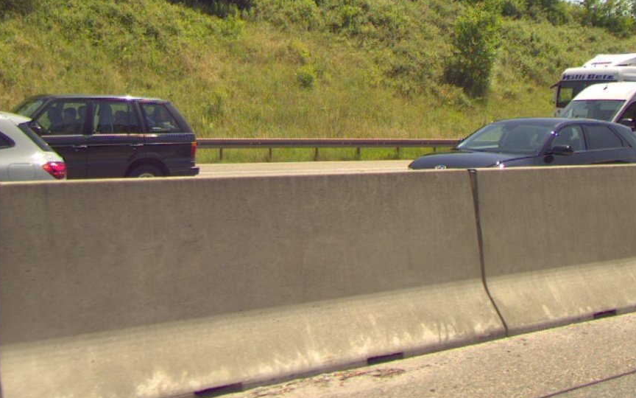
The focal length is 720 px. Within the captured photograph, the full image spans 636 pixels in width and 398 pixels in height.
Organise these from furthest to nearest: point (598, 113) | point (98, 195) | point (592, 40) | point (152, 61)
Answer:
1. point (592, 40)
2. point (152, 61)
3. point (598, 113)
4. point (98, 195)

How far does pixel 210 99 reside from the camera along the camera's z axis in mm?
29067

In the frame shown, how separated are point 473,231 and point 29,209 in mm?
3281

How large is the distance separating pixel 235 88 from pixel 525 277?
2587 cm

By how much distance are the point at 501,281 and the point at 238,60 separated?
95.7 ft

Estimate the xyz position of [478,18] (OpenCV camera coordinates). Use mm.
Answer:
(8918, -9719, 41352)

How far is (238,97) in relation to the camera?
99.1 feet

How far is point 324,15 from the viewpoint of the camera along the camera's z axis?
4120 centimetres

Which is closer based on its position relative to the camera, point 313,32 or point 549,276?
point 549,276

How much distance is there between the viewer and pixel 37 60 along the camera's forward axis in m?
26.6

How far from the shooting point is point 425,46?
40394mm

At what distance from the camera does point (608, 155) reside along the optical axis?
6.80m

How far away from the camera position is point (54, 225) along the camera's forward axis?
360 centimetres

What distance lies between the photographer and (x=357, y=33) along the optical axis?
41.0 metres

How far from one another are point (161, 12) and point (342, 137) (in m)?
11.9

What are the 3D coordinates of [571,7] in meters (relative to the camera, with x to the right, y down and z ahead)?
(20.83, -15.37, 62.21)

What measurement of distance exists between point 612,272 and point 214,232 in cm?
378

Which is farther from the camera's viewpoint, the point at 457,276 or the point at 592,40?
the point at 592,40

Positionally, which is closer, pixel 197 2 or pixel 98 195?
pixel 98 195

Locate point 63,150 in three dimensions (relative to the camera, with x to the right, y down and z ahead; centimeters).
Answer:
(-243, -43, 667)

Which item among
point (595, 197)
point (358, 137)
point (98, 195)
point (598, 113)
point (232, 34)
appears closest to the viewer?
point (98, 195)

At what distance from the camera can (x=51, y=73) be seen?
2584 centimetres

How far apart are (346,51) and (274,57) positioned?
197 inches
